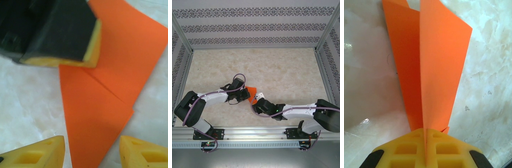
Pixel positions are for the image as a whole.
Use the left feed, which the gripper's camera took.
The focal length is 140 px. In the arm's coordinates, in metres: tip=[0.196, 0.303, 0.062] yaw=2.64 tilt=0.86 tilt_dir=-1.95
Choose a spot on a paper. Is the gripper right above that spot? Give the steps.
Paper: at (95, 109)
Going straight down, the gripper lands at: (99, 144)
Offset right in the picture ≈ -0.002 m
Offset up in the picture ≈ 0.033 m
Picture right, in the arm's axes = (cos(yaw), sin(yaw)) = (cos(2.64), sin(2.64)) = (-0.877, 0.481)
Picture up, in the arm's axes = (-sin(yaw), cos(yaw)) = (-0.481, -0.877)
Move = offset right × picture right + offset up × picture up = -0.002 × (-0.877, 0.481) + 0.033 × (-0.481, -0.877) = (-0.014, -0.030) m
New position = tip + move = (0.196, 0.303) + (-0.014, -0.030) = (0.182, 0.273) m
Length of the move = √((-0.014)² + (-0.030)²) = 0.033 m
Lined up (within 0.02 m)? 0.033 ≥ 0.02, so no
